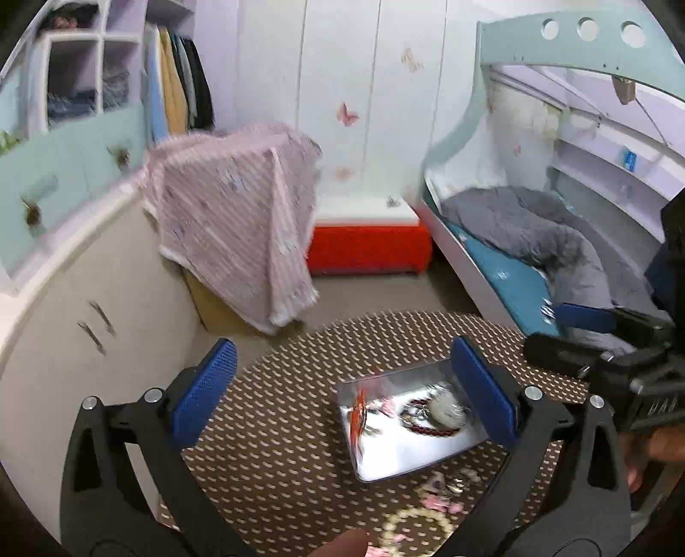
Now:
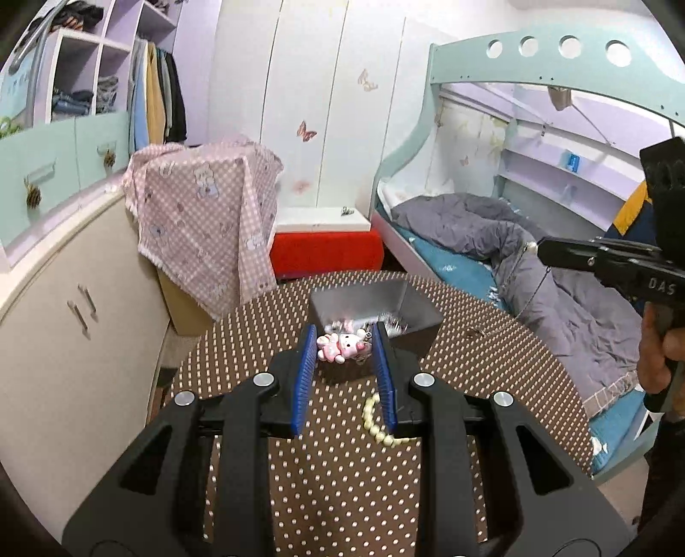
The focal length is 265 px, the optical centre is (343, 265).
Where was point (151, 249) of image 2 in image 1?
[175, 250]
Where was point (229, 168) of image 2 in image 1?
[257, 162]
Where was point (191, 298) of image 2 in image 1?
[221, 300]
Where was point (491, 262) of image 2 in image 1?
[546, 268]
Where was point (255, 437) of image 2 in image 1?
on the gripper
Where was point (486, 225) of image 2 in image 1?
[544, 228]
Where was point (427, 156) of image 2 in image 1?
[479, 143]
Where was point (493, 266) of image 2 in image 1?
[548, 274]
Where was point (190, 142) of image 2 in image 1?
[219, 129]
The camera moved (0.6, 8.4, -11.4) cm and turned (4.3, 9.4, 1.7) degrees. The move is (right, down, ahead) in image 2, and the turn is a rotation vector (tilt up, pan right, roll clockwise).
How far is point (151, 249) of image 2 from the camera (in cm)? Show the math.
Match in image 1: (175, 250)
Lens distortion: too large to triangulate
Depth ≈ 82.2 cm
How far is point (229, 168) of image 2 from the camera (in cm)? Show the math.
Match in image 1: (257, 162)
Lens distortion: too large to triangulate
Depth ≈ 79.8 cm
